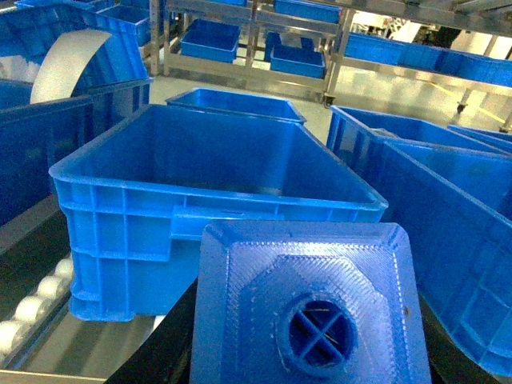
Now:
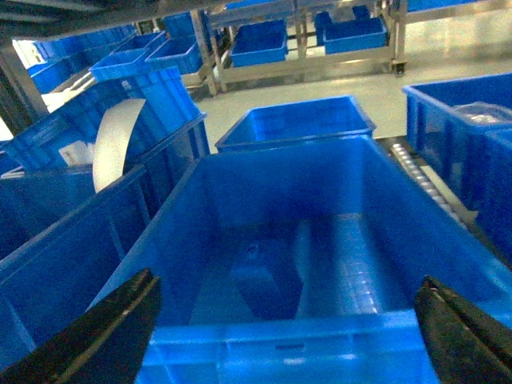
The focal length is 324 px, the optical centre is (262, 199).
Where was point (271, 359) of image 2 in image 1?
[216, 217]
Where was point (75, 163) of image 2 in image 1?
[7, 78]
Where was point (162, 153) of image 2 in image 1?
[107, 96]
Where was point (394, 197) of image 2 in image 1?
[312, 166]
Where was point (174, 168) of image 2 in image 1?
[113, 116]
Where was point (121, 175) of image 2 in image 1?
[69, 96]
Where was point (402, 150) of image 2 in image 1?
hidden
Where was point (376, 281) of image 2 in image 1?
hidden
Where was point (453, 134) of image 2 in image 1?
[360, 145]
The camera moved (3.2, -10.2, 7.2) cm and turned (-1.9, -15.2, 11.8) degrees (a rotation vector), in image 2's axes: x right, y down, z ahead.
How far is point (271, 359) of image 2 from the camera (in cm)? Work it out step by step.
Match in image 1: (216, 217)
Lens distortion: small
Without the rotation = (216, 217) rotated by (1.9, 15.2, -11.8) degrees = (305, 206)
Shift in y = 206 - 359 = -153 px
Pixels from centre = 206 - 199 = 7 px
Depth = (focal length · move down - pixels from centre · move ahead) / shift = (324 · (-10.2) - 7 · 7.2) / (-153) = (-3304.8 - 50.4) / (-153) = -3355.2 / (-153) = 21.9 cm
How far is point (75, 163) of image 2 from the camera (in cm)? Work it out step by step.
Match in image 1: (7, 78)
Lens distortion: small
Without the rotation = (7, 78) rotated by (1.9, 15.2, -11.8) degrees = (106, 124)
Shift in y = 124 - 163 = -39 px
Pixels from centre = 124 - 199 = -75 px
Depth = (focal length · move down - pixels from centre · move ahead) / shift = (324 · (-10.2) - (-75) · 7.2) / (-39) = (-3304.8 - (-540)) / (-39) = -2764.8 / (-39) = 70.9 cm
